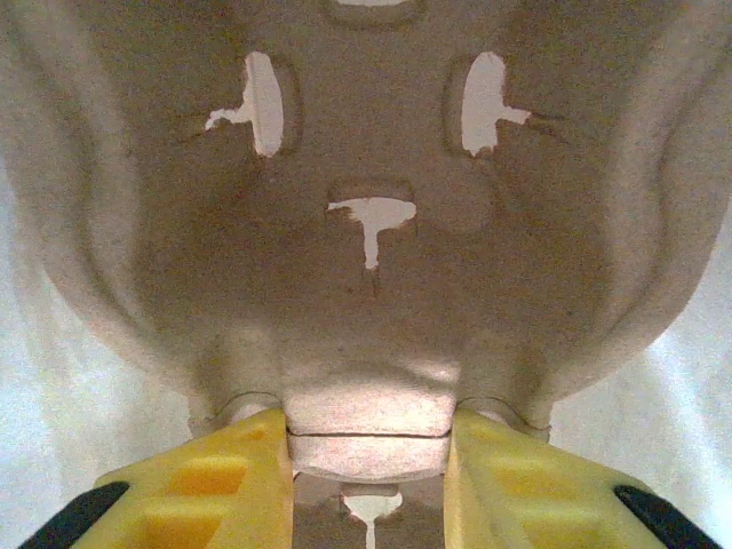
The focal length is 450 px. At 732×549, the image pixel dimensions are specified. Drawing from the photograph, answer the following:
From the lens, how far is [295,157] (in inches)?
4.45

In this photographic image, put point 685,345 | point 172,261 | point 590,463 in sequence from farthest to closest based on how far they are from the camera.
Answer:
1. point 685,345
2. point 172,261
3. point 590,463

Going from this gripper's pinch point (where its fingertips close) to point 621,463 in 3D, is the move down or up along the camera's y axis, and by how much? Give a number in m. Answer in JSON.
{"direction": "down", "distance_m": 0.072}

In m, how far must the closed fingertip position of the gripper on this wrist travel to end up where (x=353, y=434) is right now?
0.007

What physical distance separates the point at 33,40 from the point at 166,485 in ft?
0.216

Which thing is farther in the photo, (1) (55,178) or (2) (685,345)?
(2) (685,345)

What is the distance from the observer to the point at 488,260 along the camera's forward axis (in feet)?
0.332

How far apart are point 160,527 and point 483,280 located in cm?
7.4

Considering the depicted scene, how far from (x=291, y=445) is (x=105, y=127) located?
0.065m

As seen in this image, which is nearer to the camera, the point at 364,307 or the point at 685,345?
the point at 364,307

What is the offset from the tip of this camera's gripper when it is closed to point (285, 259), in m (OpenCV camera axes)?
(-0.019, -0.037, 0.007)

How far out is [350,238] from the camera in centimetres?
10.5

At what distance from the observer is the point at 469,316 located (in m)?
0.094

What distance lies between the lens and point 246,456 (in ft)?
0.236

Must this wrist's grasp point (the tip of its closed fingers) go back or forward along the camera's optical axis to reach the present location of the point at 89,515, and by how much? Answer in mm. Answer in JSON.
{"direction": "back", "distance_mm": 37}

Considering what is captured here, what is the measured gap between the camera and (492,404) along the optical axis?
89mm

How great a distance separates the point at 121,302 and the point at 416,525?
0.274ft

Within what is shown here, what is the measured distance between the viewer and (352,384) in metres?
0.088

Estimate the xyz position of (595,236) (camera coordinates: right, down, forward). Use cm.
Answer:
(4.3, -0.7, 8.3)

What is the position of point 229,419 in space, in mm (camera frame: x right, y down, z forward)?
(-27, 29, 91)

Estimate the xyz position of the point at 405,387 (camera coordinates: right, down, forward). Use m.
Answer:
(0.008, 0.022, 0.088)

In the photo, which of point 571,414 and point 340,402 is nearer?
point 340,402

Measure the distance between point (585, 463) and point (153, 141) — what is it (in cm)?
9.3

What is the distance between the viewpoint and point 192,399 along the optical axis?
91 millimetres

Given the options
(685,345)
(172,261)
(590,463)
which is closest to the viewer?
(590,463)

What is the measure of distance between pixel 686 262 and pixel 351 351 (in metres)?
0.064

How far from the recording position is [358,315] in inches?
3.66
